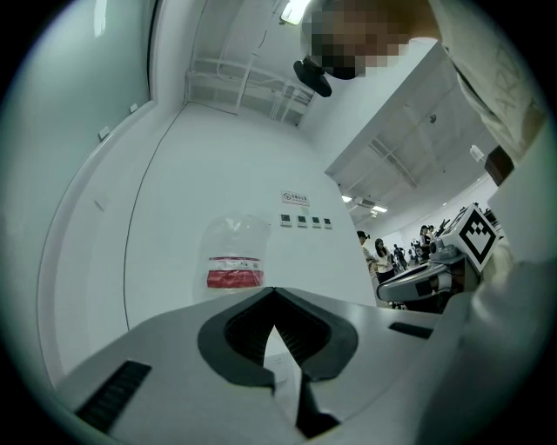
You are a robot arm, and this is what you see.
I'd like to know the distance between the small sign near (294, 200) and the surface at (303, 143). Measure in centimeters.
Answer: approx 122.3 centimeters
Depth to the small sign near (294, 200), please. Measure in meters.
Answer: 1.062 meters, roughly.
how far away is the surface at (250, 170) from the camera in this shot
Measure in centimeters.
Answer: Looks like 101.6 centimeters.
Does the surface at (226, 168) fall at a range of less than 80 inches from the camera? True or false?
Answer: True.
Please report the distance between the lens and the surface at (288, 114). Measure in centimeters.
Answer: I'd estimate 193.6 centimeters.
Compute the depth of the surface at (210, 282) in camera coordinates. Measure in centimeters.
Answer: Approximately 37.2 centimeters.
